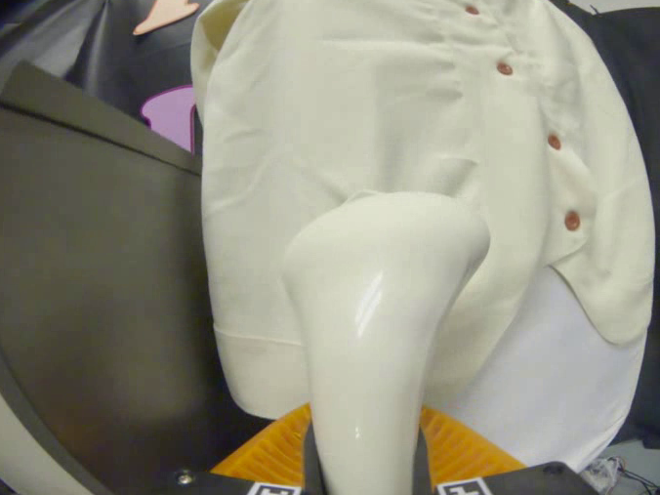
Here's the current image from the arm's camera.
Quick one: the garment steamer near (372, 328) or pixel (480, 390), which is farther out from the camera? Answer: pixel (480, 390)
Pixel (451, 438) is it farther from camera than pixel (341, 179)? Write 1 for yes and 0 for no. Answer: 0
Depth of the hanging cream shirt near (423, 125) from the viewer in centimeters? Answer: 19.7
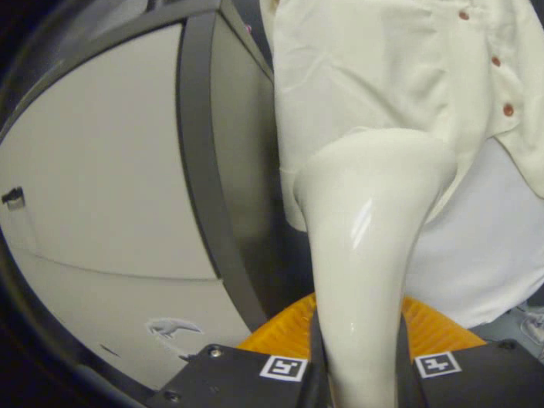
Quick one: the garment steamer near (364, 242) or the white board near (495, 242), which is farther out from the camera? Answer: white board
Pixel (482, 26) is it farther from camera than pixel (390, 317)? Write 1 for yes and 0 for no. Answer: 1
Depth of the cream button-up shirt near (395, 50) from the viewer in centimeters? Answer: 19.2
